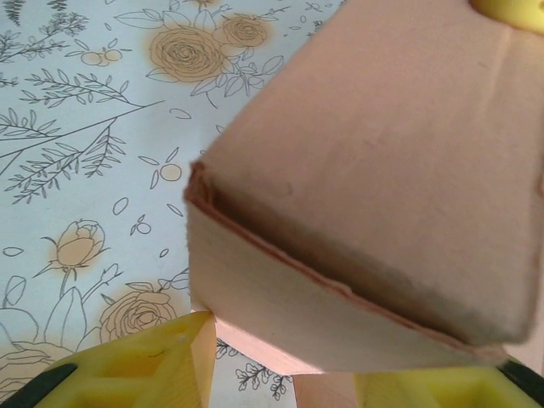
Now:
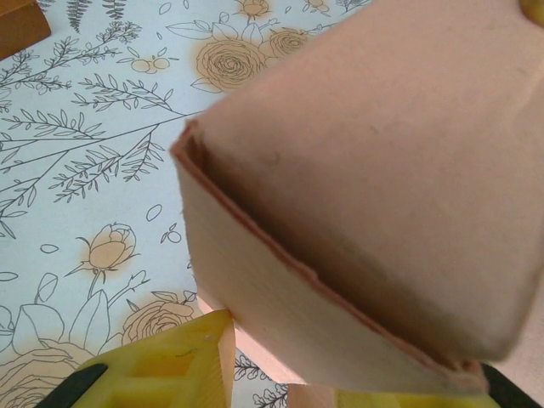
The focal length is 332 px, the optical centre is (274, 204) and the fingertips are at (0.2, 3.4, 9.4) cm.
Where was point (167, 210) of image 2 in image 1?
[134, 202]
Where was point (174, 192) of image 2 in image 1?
[140, 184]
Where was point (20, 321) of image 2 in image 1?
out of view
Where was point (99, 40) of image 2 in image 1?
[42, 33]
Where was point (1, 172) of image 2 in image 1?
out of view
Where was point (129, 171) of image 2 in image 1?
[90, 166]
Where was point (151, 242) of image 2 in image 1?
[121, 235]
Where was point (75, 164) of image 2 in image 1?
[31, 164]
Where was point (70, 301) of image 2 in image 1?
[41, 301]
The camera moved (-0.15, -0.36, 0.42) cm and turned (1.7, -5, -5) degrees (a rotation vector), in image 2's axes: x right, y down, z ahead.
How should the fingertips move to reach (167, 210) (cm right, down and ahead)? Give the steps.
In image 1: (134, 202)
Lens distortion: small
Corrected for the turn = (134, 202) rotated by (-1.7, 5, 5) degrees = (167, 201)
Parallax in y = 201 − 210 = -9 px, too small to triangulate
Estimated depth ≈ 13.9 cm
Right of the camera = (x − centre x) × depth ÷ focal length = (167 − 274) × 13.9 ÷ 332 = -4.5 cm
Down from the camera = (y − centre y) × depth ÷ focal length = (210 − 204) × 13.9 ÷ 332 = 0.3 cm
From the fingertips = (right, down, depth) − fingertips = (-4.5, 0.3, 13.9) − (0.2, 3.4, 9.4) = (-4.7, -3.1, 4.5) cm
Would closing now pinch that exact spot? no
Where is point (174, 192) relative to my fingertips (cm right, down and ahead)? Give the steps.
In image 1: (140, 184)
Lens distortion: small
Corrected for the turn = (140, 184) rotated by (-1.7, 5, 5) degrees = (175, 184)
Parallax in y = 184 − 192 = -8 px, too small to triangulate
Estimated depth ≈ 14.3 cm
Right of the camera = (x − centre x) × depth ÷ focal length = (174 − 274) × 14.3 ÷ 332 = -4.3 cm
Down from the camera = (y − centre y) × depth ÷ focal length = (192 − 204) × 14.3 ÷ 332 = -0.5 cm
From the fingertips = (right, down, depth) − fingertips = (-4.3, -0.5, 14.3) − (0.2, 3.4, 9.4) = (-4.5, -3.9, 4.9) cm
Would closing now pinch that exact spot? no
